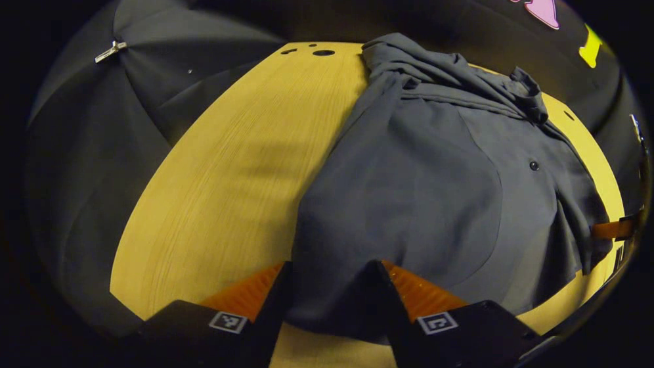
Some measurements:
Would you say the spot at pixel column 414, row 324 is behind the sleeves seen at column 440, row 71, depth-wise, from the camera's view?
no
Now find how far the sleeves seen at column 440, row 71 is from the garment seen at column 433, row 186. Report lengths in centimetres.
approx 26.4 centimetres
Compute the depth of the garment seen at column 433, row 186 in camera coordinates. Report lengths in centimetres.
It's 18.8 centimetres away.
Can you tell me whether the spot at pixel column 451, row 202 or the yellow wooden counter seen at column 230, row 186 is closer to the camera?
The spot at pixel column 451, row 202 sits closer.
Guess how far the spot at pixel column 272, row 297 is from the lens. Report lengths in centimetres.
Roughly 9.4 centimetres from the viewpoint.
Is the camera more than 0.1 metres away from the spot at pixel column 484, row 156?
yes
